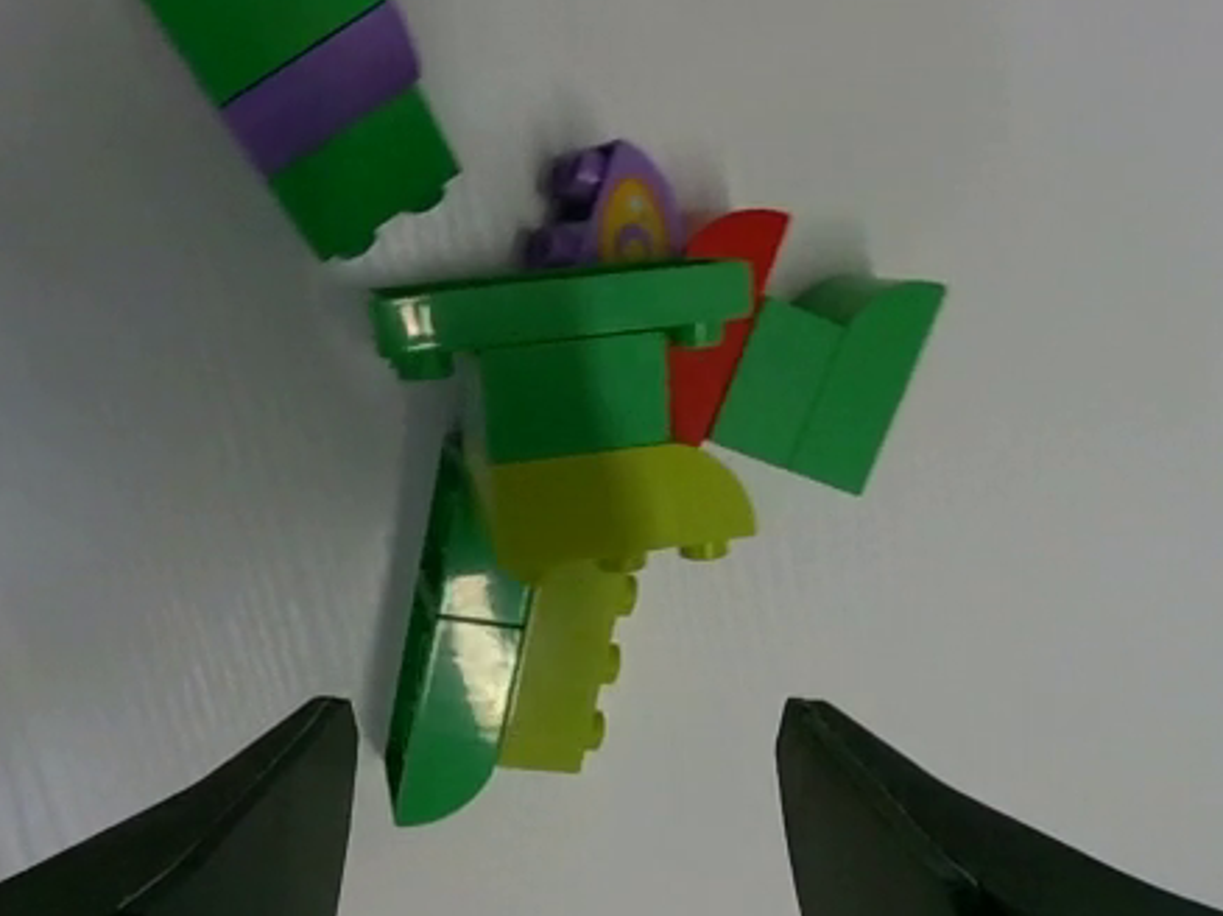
Question: Is the purple brick near x=356, y=68 the wrong answer to 'which is more to the left in this image, the purple brick near x=356, y=68 or the green brick near x=568, y=397?'
Answer: No

Question: Drag the purple brick near x=356, y=68 horizontally toward the nearest side edge of the frame. Which of its sides is at the front, left or right?
Answer: Left

